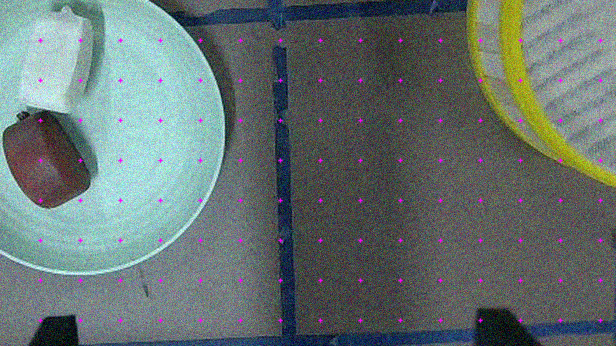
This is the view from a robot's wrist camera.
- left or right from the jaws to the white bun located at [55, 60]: Left.
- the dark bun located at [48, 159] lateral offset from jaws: 5.0 inches left.
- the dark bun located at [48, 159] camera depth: 16.5 inches.
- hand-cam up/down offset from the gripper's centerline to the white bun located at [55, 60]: 2.1 inches up.
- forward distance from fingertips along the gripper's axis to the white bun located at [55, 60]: 10.2 inches.
